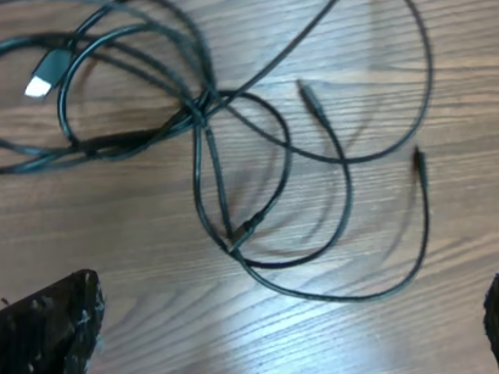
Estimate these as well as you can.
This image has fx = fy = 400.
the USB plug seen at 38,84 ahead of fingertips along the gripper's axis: 20.8 centimetres.
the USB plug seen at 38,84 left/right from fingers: Left 19.1 centimetres.
